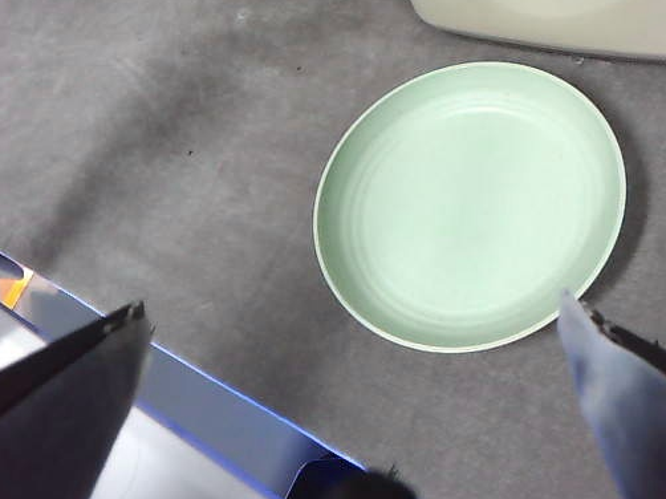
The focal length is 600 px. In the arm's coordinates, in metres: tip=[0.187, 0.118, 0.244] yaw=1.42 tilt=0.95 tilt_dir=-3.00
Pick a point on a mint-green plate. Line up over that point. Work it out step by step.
Mint-green plate: pixel (470, 201)
Where the gripper would land: (516, 455)
Error right in the image ≈ -0.009 m
Error up in the image ≈ 0.150 m
Image right, in the arm's axes = (cos(yaw), sin(yaw)) = (cos(1.42), sin(1.42)) = (0.150, 0.989)
Image up, in the arm's axes = (-sin(yaw), cos(yaw)) = (-0.989, 0.150)
Move = error right * image right + error up * image up = -0.009 * (0.150, 0.989) + 0.150 * (-0.989, 0.150) = (-0.150, 0.014) m
Goal = tip + move = (0.187, 0.118) + (-0.150, 0.014) = (0.037, 0.132) m
Distance to move = sqrt((-0.150)^2 + 0.014^2) = 0.151 m
Lined up already (within 0.02 m)? 0.151 >= 0.02, so no
